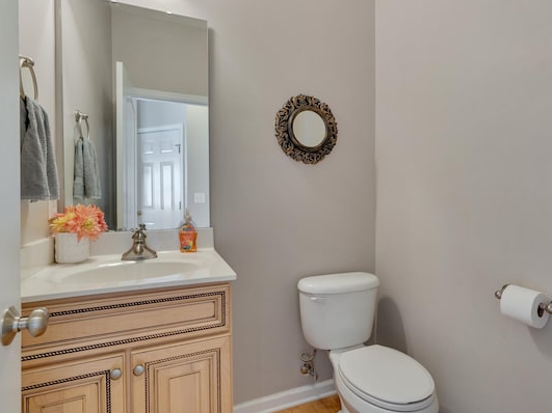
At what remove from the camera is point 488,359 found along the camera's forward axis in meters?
1.26

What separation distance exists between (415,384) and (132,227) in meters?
1.38

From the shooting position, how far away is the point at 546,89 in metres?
1.04

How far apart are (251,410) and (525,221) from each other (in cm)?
157

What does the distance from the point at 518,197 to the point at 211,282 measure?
46.8 inches

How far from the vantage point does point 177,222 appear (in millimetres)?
1568

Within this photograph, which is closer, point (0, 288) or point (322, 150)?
point (0, 288)

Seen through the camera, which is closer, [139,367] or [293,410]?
[139,367]

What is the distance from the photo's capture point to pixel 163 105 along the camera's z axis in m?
1.55

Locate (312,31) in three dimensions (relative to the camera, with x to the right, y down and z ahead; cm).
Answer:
(21, -100, 176)

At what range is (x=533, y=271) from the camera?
109 cm

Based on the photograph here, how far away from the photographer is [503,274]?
3.93 feet

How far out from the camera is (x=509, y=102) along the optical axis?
45.7 inches

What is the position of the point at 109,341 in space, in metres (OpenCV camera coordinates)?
(-0.51, 0.42, 1.02)

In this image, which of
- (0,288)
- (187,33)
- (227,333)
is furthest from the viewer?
(187,33)

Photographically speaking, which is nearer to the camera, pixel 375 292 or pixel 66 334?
pixel 66 334

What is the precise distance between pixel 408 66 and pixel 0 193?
178 centimetres

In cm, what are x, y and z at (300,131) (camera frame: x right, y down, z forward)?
(14, -42, 174)

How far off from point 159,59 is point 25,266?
103 cm

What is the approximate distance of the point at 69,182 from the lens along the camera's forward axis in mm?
1420

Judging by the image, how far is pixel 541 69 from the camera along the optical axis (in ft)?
3.46

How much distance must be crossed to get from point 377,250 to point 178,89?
144 centimetres

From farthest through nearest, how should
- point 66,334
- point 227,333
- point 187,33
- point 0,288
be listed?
point 187,33, point 227,333, point 66,334, point 0,288
